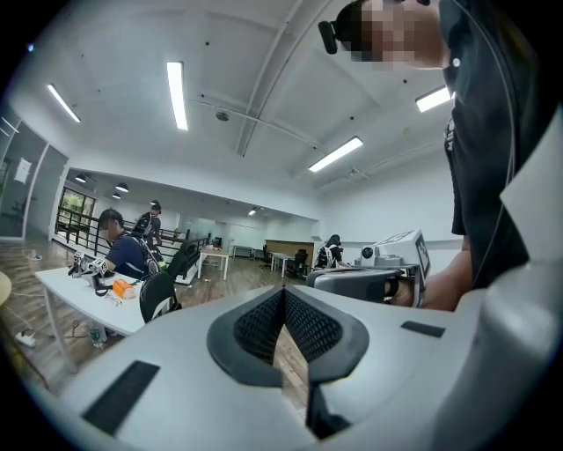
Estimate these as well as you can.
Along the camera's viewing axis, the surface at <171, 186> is 2.50 m out.
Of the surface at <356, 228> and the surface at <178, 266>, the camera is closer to the surface at <178, 266>.
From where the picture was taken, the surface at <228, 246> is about 6.15 m away.
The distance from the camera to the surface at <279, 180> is 3.72 m.
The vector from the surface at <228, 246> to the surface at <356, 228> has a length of 5.56 m.
